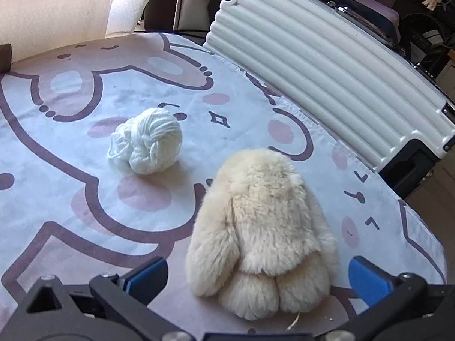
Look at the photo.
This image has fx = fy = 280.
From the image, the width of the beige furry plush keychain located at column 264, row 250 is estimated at 117 mm.
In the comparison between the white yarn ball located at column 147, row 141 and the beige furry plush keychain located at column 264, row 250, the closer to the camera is the beige furry plush keychain.
